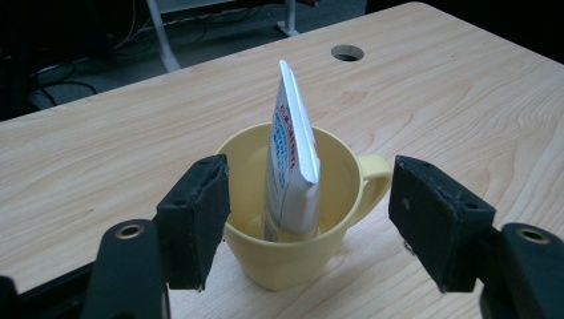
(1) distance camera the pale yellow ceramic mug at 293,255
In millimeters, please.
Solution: 144 millimeters
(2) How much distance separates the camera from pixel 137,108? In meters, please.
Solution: 0.348 meters
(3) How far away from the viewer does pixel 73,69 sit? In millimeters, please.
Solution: 1495 millimeters
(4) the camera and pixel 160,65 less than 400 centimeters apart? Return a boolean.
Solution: true
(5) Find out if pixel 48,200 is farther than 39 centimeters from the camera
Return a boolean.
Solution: false
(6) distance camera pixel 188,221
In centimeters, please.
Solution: 7.0 centimeters
